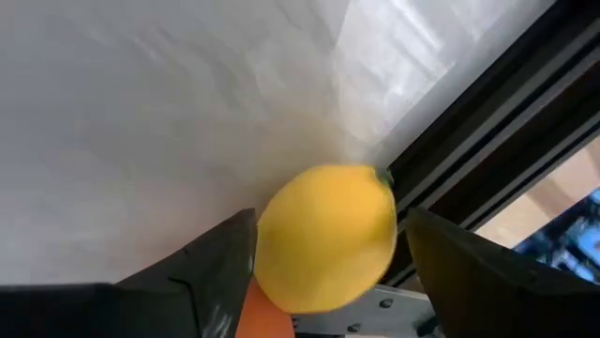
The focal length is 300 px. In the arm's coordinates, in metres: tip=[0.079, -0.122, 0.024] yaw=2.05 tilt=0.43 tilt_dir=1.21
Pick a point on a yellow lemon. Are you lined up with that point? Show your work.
Yellow lemon: at (325, 243)
Spot straight below the gripper: (329, 222)
Error right in the image ≈ -0.002 m
Error up in the image ≈ -0.004 m
Image right, in the arm's axes = (cos(yaw), sin(yaw)) = (cos(2.05), sin(2.05)) = (-0.461, 0.887)
Image up, in the arm's axes = (-sin(yaw), cos(yaw)) = (-0.887, -0.461)
Move = error right × image right + error up × image up = -0.002 × (-0.461, 0.887) + (-0.004) × (-0.887, -0.461) = (0.004, 0.000) m
Goal = tip + move = (0.079, -0.122) + (0.004, 0.000) = (0.083, -0.122) m
Distance to move = √(0.004² + 0.000²) = 0.004 m
Lined up (within 0.02 m)? 0.004 < 0.02, so yes
